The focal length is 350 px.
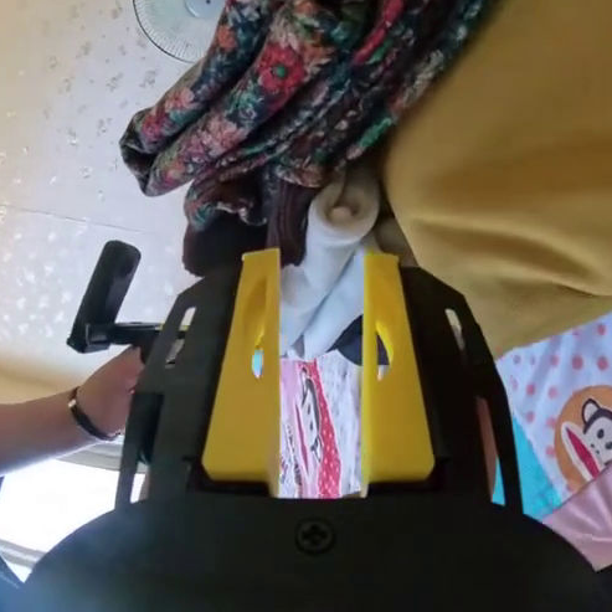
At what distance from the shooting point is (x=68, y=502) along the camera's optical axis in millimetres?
1831

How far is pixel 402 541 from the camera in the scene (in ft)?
0.155

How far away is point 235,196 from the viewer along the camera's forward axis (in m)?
0.240

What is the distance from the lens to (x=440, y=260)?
0.624 feet

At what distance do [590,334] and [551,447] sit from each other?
0.344ft

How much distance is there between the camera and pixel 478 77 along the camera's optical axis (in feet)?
0.427

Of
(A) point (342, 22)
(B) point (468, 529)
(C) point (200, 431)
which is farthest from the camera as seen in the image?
(A) point (342, 22)

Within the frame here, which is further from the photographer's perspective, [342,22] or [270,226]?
[270,226]

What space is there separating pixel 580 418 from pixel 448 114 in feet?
0.866

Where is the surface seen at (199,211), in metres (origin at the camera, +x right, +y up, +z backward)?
(-0.081, 0.069, -0.247)

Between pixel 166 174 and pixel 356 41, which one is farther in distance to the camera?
pixel 166 174

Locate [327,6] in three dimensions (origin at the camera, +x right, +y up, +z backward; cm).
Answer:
(0.9, 13.7, -12.2)

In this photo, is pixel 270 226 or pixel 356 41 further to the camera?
pixel 270 226

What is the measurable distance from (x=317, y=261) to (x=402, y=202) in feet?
0.252

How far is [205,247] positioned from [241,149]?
0.091 m

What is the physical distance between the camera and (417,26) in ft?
0.406

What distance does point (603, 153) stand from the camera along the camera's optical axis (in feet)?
0.320

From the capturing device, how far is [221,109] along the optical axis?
0.188m

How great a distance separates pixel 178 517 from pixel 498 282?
0.574 ft

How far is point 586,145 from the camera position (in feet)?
0.337

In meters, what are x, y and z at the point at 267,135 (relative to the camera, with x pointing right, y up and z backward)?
(-0.025, 0.105, -0.198)

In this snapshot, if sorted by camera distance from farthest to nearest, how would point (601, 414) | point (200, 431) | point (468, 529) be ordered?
point (601, 414) > point (200, 431) > point (468, 529)

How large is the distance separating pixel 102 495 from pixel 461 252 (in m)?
2.685
